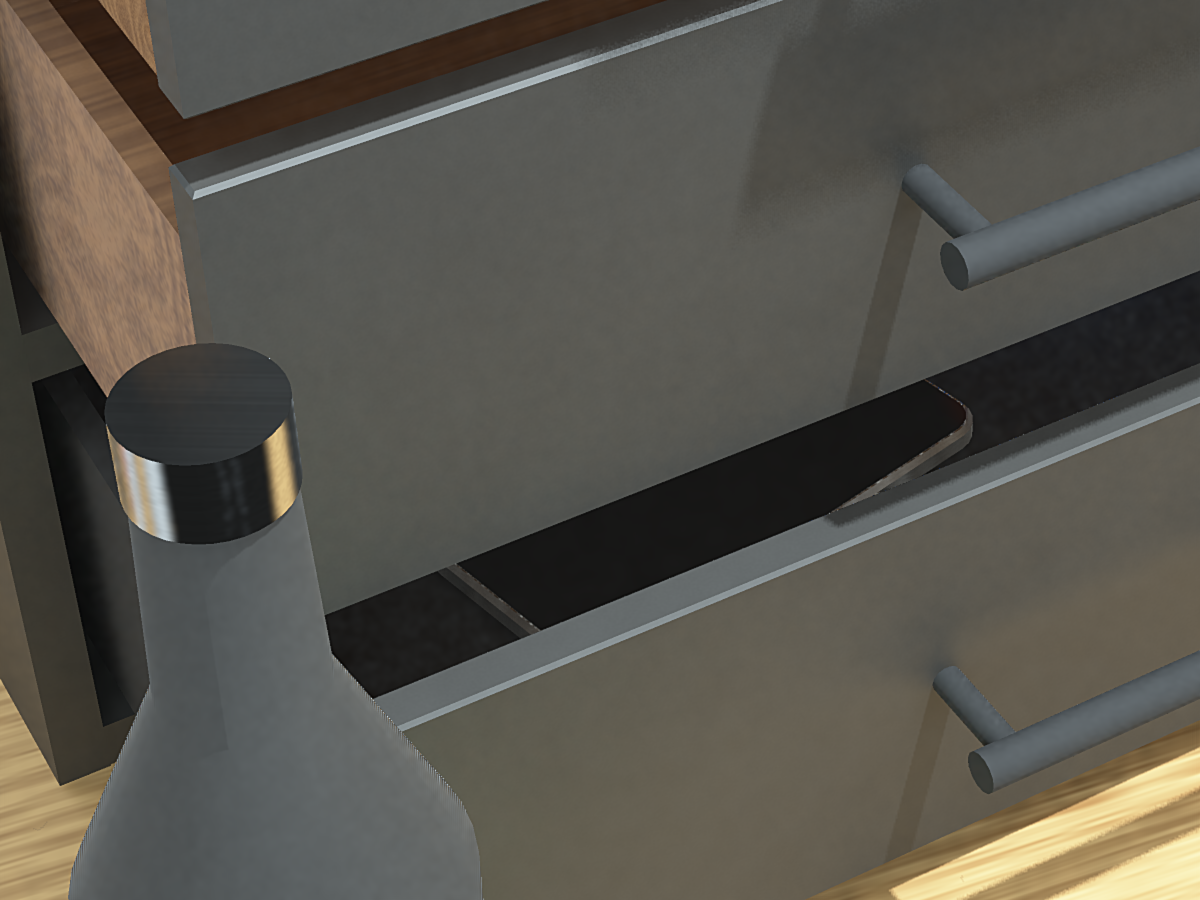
**Which one is closer to the lens, the point at (137, 883) or the point at (62, 881), in this image?**
point at (137, 883)

**What's the distance to the point at (911, 635) from the camera position? I need it in inches.**
29

**The point at (863, 811) closer than the point at (382, 208)? (yes/no)**
No

**What distance is the point at (276, 655) from the camera at? I need it in inches.**
20

**How far is the point at (347, 301) from me, looking through this camera? I need it in inches.**
24

